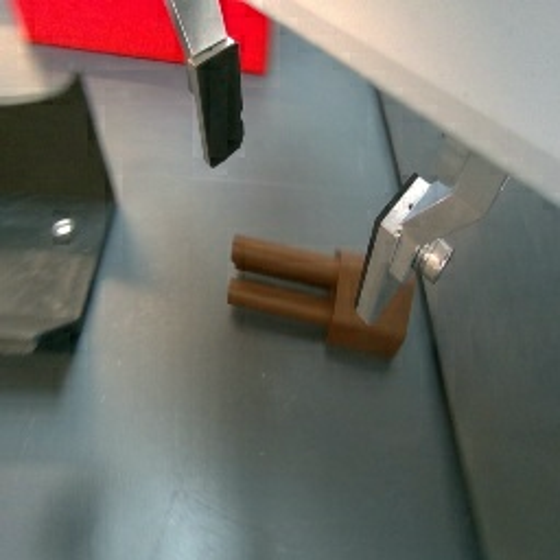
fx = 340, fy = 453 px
1. I'd like to know which is nearer the camera: pixel (99,79) or pixel (16,180).
pixel (16,180)
2. Depth estimate for pixel (357,99), please. [mm]
roughly 324 mm
3. When you look at this photo, can you tell me which of the two, pixel (197,541) or pixel (213,195), is positioned farther away from the camera that took it?
pixel (213,195)
4. Which object, pixel (213,197) or pixel (239,484), has more distance to the camera?
pixel (213,197)
5. Compute the norm of the vector from pixel (357,99) to pixel (16,180). [mm]
roughly 279 mm
